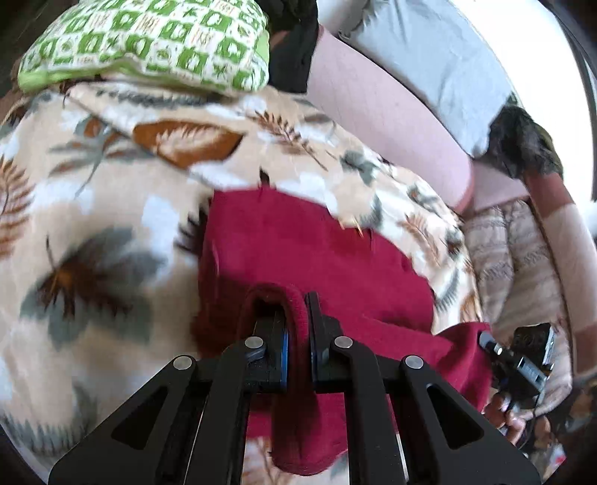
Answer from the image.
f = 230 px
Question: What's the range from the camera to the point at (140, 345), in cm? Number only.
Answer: 14.8

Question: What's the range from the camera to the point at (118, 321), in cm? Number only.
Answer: 14.7

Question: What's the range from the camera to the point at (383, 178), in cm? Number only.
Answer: 49.9

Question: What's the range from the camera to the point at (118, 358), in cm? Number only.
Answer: 13.0

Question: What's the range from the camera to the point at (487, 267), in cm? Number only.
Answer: 56.8

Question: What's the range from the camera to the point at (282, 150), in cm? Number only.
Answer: 33.6

